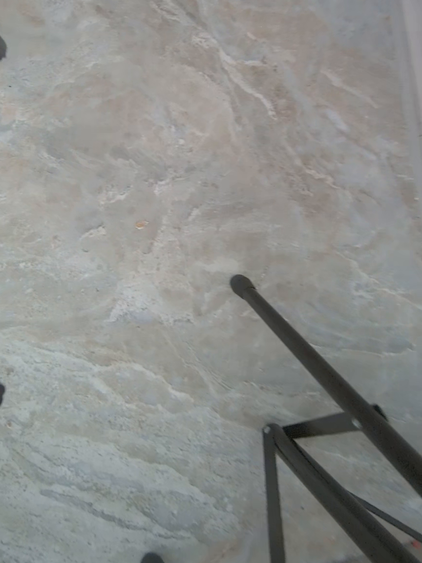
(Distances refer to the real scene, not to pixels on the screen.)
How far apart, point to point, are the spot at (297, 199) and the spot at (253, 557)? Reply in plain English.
I get 0.352 metres.
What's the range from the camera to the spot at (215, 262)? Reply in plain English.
Estimated at 0.338 metres.
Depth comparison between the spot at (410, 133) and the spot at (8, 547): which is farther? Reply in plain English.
The spot at (410, 133) lies farther out.
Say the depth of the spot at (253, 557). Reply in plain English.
0.374 metres or so.
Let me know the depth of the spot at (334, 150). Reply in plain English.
It's about 0.370 metres away.
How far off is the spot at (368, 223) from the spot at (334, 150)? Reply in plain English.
approx 0.093 metres
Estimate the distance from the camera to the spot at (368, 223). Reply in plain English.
0.389 metres, roughly.
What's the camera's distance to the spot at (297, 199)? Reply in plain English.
0.360 metres or so.
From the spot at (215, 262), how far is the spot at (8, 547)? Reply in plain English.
Estimated: 0.291 metres.
